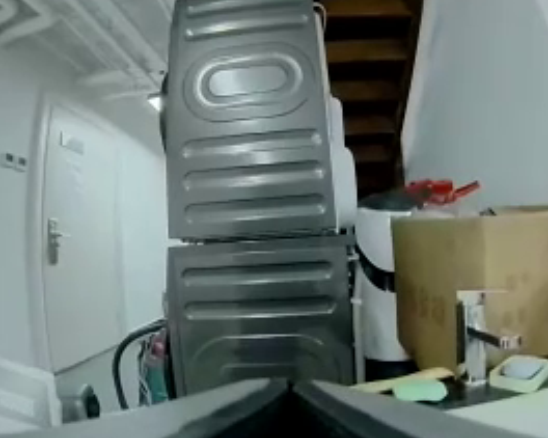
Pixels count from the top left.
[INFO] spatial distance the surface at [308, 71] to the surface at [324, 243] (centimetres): 50
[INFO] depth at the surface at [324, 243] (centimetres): 82
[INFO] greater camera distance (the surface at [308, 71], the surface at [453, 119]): surface at [453, 119]
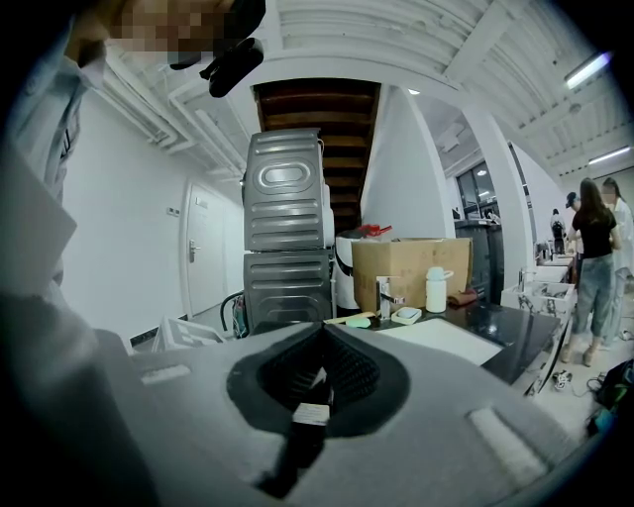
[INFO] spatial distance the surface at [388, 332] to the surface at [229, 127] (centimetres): 258
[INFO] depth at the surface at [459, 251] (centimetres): 59
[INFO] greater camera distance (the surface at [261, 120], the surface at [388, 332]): surface at [261, 120]
